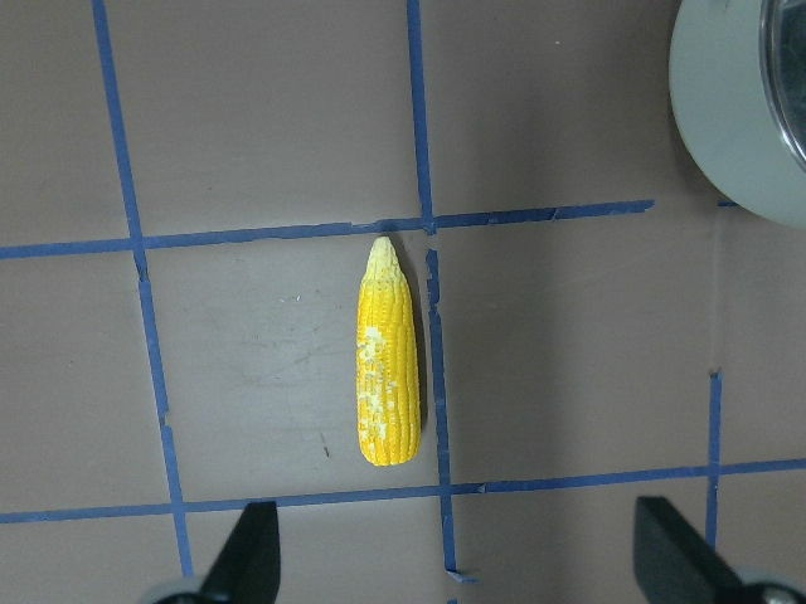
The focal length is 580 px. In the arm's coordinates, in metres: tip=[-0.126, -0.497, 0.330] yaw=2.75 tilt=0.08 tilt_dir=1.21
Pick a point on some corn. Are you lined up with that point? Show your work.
Corn: at (387, 384)
Going straight down, the gripper lands at: (420, 297)
Gap right in the image ~ -0.027 m
Gap up in the image ~ -0.063 m
Image right, in the arm's axes = (cos(yaw), sin(yaw)) = (cos(2.75), sin(2.75)) = (-0.924, 0.382)
Image up, in the arm's axes = (-sin(yaw), cos(yaw)) = (-0.382, -0.924)
Move = gap right * image right + gap up * image up = -0.027 * (-0.924, 0.382) + (-0.063) * (-0.382, -0.924) = (0.049, 0.048) m
Target = tip + move = (-0.126, -0.497) + (0.049, 0.048) = (-0.077, -0.449) m
Distance to move = sqrt(0.049**2 + 0.048**2) = 0.069 m
Lined up (within 0.02 m)? 0.069 >= 0.02, so no
